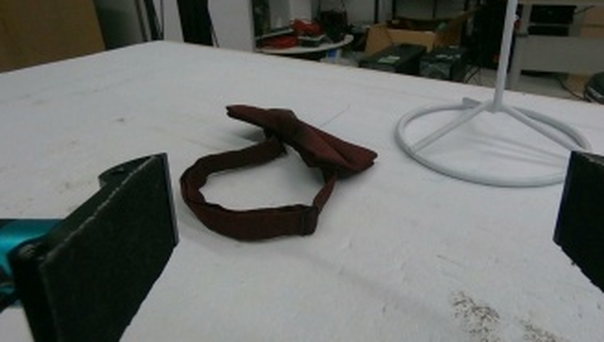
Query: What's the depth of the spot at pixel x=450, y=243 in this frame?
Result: approximately 199 mm
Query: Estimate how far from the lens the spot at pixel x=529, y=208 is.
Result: approximately 219 mm
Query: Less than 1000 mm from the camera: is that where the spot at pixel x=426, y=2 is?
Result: no
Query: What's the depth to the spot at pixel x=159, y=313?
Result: approximately 174 mm
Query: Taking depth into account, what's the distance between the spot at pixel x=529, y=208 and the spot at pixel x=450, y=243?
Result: approximately 59 mm
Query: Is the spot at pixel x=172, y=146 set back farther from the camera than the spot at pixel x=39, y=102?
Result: no
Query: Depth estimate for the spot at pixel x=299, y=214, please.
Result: approximately 204 mm
